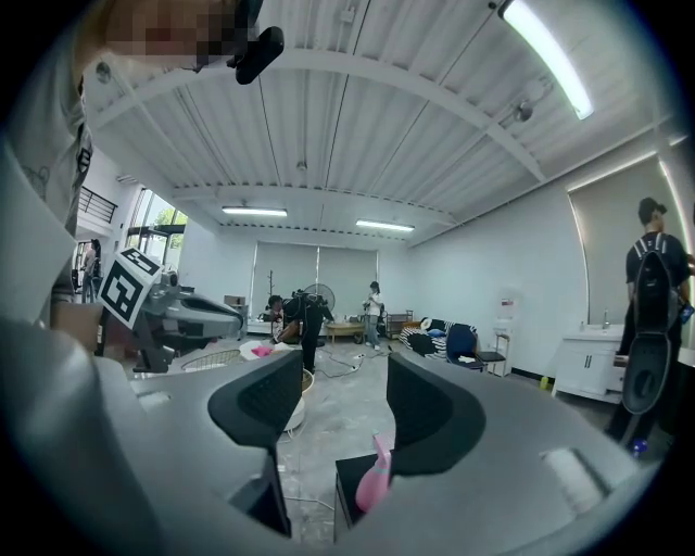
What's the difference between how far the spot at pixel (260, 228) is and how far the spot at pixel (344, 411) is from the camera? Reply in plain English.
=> Taking the spot at pixel (344, 411) as the reference, the spot at pixel (260, 228) is farther away by 2.65 meters.
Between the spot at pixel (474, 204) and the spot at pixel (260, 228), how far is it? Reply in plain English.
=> Going straight from the spot at pixel (260, 228) to the spot at pixel (474, 204) covers 4.90 meters.
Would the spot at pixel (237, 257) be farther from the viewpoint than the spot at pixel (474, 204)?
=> yes
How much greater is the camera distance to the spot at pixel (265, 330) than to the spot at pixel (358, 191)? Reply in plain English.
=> In this image, the spot at pixel (265, 330) is behind the spot at pixel (358, 191) by roughly 1.22 meters.
